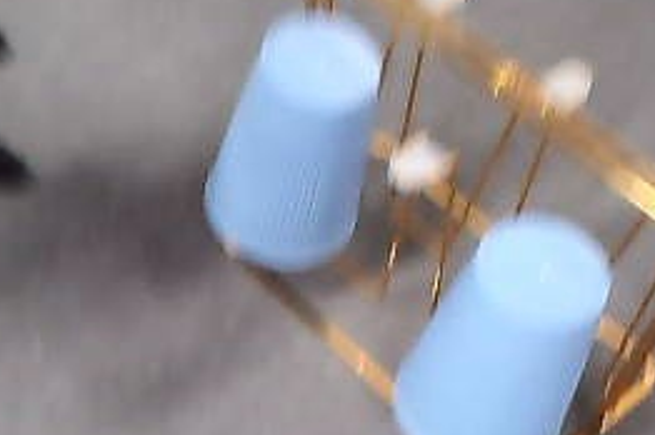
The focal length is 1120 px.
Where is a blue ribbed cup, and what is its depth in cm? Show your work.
Location: (283, 193)
Opposite edges: (269, 266), (317, 13)
Size in pixels = √((317 − 269)² + (266 − 13)²) = 258 px
True size ≈ 12.5 cm
Distance = focal length × true size ÷ size in pixels = 1120 × 12.5 ÷ 258 = 54.3 cm
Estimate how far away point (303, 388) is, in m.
0.58
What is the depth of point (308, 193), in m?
0.53
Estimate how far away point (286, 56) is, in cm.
49.4
